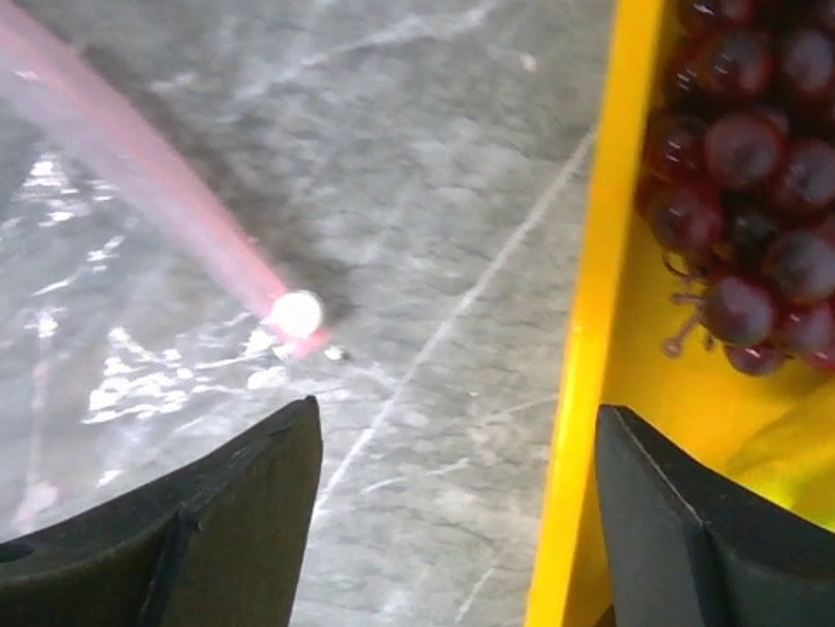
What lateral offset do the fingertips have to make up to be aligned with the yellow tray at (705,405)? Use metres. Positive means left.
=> -0.089
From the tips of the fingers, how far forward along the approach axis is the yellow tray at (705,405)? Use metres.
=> 0.081
